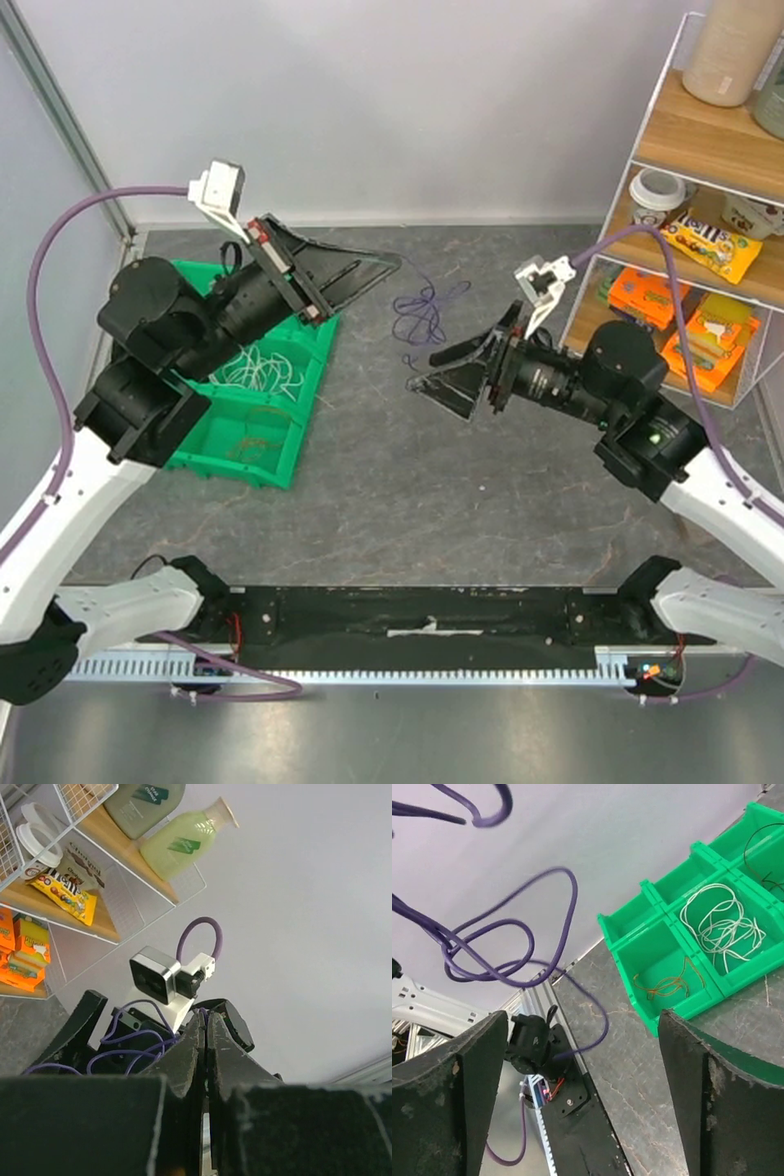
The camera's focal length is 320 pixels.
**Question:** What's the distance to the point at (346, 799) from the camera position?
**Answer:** 64.5 centimetres

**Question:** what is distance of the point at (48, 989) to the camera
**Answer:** 80.6 centimetres

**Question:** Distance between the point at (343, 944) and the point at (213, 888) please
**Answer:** 32.4 centimetres

